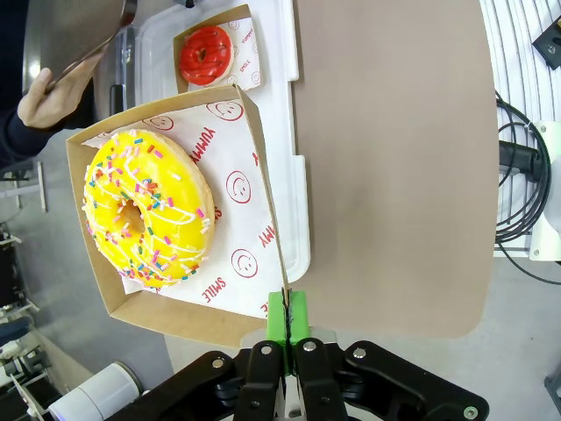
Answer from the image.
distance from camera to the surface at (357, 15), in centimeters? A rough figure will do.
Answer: about 35 centimeters
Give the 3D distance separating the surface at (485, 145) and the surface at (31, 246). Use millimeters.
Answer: about 4177 millimeters
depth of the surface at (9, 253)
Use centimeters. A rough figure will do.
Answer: about 342 centimeters
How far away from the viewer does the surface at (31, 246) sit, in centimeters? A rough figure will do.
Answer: about 295 centimeters
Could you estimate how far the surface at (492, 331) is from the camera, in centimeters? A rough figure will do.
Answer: about 107 centimeters
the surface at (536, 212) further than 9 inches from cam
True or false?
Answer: true
